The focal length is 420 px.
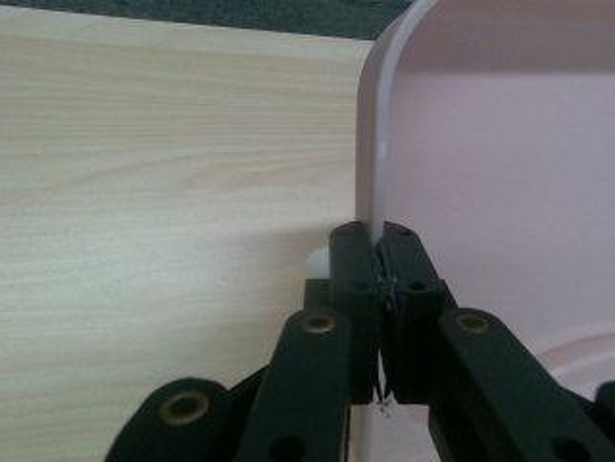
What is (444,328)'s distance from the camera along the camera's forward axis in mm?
71

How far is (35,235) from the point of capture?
245mm

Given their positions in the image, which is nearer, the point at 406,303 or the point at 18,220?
the point at 406,303

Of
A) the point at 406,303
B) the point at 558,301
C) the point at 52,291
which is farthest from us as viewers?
the point at 52,291

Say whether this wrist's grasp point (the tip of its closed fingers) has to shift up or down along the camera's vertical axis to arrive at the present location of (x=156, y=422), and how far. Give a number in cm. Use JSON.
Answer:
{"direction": "down", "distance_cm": 1.8}

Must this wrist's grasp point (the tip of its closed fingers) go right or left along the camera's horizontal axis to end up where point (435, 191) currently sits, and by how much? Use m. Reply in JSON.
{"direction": "right", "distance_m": 0.035}

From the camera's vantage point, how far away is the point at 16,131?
0.253 meters

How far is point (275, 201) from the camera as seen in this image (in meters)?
0.279

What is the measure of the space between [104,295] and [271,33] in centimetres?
20.7

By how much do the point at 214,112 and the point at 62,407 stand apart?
19.5 centimetres

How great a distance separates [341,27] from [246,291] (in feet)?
3.117

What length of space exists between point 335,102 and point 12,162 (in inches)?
8.08

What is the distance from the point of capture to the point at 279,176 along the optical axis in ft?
0.928

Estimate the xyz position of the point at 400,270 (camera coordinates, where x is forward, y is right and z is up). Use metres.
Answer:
(0.086, 0.019, -0.008)

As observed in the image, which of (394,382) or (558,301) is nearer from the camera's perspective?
(394,382)

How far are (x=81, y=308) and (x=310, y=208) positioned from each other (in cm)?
14.9

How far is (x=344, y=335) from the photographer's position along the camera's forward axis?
0.070 meters

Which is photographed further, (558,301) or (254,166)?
(254,166)

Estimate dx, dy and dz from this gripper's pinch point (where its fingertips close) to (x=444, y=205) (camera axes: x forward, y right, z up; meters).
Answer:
(0.053, 0.040, 0.018)

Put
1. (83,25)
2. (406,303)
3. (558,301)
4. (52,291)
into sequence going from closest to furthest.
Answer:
(406,303), (558,301), (52,291), (83,25)

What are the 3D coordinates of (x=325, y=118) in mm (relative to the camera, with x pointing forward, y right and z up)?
(298, 13, 80)

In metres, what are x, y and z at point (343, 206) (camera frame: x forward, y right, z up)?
(0.289, 0.025, 0.017)

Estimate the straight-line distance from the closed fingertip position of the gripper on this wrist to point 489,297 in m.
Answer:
0.092

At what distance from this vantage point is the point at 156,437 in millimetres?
54

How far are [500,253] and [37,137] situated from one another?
26.4 centimetres

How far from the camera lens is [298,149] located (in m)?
0.289

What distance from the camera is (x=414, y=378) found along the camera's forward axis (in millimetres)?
81
